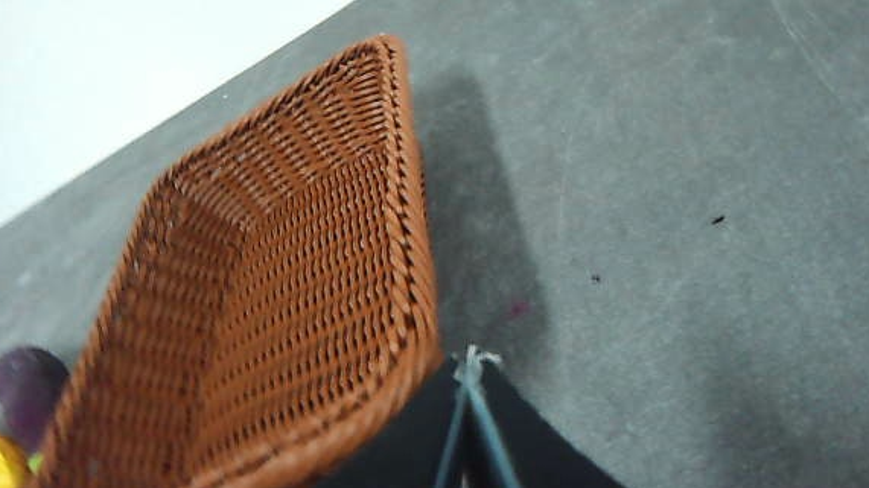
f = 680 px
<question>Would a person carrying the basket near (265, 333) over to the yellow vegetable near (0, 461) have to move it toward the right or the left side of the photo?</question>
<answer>left</answer>
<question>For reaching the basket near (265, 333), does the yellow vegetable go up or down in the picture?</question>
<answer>up</answer>
